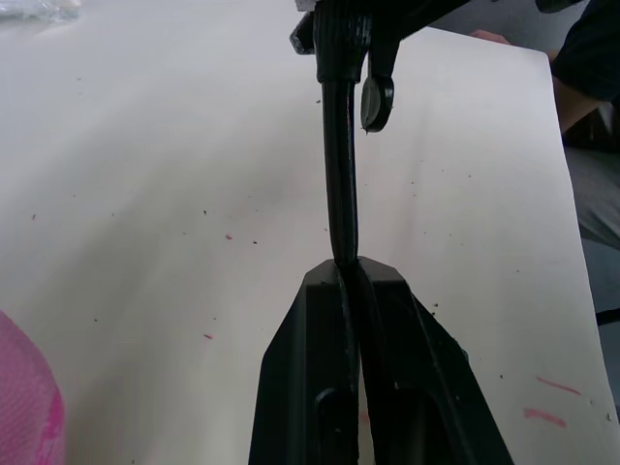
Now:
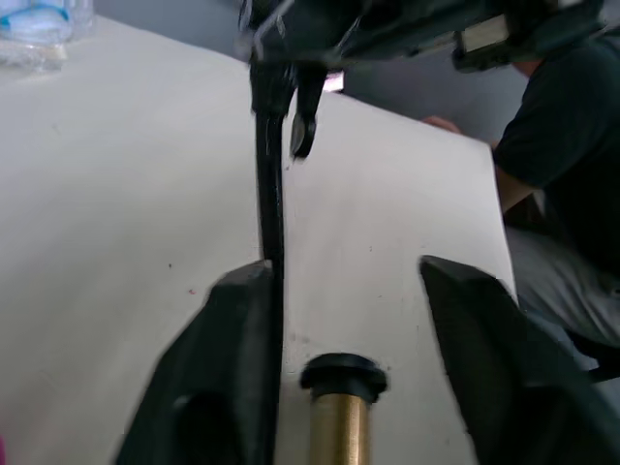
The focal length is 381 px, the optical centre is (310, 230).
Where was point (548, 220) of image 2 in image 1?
[614, 137]
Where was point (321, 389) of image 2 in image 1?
moved
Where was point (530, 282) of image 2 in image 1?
[591, 207]
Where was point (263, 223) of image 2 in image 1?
moved
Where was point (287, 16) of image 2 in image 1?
moved
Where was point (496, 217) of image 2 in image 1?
[556, 135]
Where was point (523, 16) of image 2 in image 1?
moved
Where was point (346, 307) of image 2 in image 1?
[390, 243]
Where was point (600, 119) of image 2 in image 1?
out of view
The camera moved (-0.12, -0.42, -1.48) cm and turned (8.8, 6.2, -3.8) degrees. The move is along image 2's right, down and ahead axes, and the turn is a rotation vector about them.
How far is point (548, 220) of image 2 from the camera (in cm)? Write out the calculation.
In image 1: (614, 137)
Lens distortion: small
Corrected for the turn = (614, 137) rotated by (-8.8, -6.2, 3.8) degrees = (550, 219)
Parallax in x = 550 - 548 = 2 px, too small to triangulate
Estimated depth ≈ 84.8 cm
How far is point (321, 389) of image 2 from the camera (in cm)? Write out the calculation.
In image 1: it moved, so can't triangulate
Estimated depth ≈ 18.5 cm
